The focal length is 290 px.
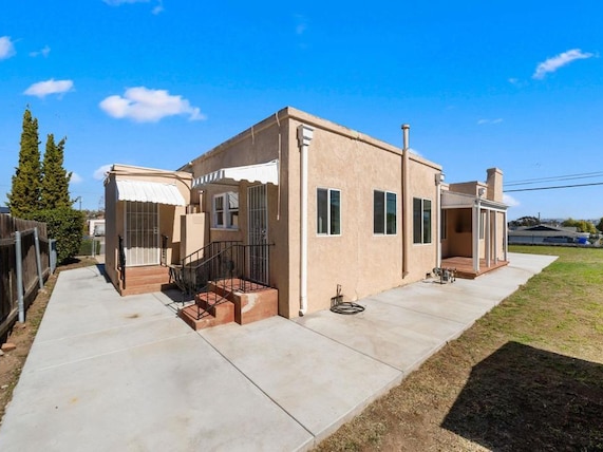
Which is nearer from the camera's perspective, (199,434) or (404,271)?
(199,434)

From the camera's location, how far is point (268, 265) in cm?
692

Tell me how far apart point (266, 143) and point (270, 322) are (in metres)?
4.10

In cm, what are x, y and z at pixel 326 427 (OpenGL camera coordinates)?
(26, -201, -288)

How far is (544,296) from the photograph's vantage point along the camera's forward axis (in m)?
8.42

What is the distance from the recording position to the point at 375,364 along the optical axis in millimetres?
4191

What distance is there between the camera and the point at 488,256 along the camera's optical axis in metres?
12.3

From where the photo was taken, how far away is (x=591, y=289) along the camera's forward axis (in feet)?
29.9

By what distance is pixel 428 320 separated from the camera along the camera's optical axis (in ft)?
20.0

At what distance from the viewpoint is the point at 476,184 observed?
49.3 ft

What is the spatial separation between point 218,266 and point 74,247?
12253 millimetres

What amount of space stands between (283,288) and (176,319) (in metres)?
2.41

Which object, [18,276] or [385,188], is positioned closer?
[18,276]

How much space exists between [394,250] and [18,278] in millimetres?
9372

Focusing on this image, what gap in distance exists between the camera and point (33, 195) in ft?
68.0

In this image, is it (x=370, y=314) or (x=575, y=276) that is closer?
(x=370, y=314)

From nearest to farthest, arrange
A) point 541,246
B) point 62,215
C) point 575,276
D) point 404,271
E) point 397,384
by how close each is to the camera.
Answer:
point 397,384 < point 404,271 < point 575,276 < point 62,215 < point 541,246

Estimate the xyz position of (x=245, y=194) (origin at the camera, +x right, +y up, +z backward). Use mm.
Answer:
(-1510, 849, -7937)

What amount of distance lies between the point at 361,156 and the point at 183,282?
230 inches

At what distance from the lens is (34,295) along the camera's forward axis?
8429 millimetres

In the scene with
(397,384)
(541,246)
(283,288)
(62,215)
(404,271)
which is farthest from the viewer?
(541,246)

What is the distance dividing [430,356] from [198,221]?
7.67 meters

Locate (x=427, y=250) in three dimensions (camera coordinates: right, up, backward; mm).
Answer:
(4692, -922, -10604)
